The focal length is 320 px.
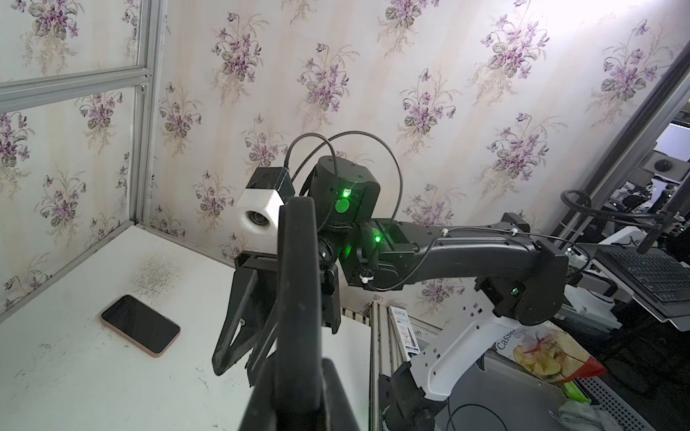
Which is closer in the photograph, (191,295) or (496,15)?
(496,15)

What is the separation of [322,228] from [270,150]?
0.517 meters

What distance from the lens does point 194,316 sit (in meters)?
0.686

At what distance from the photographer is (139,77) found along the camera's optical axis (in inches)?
26.76

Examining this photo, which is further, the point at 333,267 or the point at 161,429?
the point at 161,429

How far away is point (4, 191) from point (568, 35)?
3.552 feet

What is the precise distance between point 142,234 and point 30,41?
48.8 centimetres

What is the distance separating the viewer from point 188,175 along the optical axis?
84.0 centimetres

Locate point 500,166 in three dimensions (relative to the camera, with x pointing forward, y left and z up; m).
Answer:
(0.777, -0.343, 0.108)

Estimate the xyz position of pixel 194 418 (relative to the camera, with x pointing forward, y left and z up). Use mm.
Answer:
(538, 261, -325)

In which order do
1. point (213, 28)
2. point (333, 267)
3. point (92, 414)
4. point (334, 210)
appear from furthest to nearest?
point (213, 28) > point (92, 414) > point (334, 210) > point (333, 267)

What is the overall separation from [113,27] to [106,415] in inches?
27.01

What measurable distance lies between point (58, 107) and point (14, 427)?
50.5 cm

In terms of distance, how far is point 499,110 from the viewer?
28.68 inches

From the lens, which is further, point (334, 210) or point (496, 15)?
point (496, 15)

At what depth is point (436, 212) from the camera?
2.756 ft

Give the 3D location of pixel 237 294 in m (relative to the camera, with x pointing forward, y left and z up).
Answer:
(0.265, 0.092, -0.062)

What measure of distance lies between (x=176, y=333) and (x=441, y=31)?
31.40 inches

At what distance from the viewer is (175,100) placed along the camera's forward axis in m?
0.754

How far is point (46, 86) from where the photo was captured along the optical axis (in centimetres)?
44.8

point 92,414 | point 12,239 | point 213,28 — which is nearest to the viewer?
point 92,414

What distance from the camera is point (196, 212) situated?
34.98 inches

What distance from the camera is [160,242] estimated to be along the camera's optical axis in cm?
81.5
